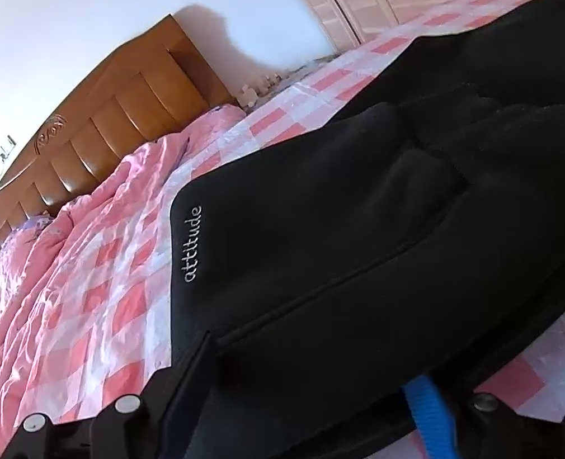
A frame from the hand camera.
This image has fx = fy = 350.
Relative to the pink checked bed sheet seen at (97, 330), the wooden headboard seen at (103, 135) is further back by 1199 millimetres.
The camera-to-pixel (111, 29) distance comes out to 1439 millimetres.
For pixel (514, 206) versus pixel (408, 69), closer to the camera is pixel (514, 206).
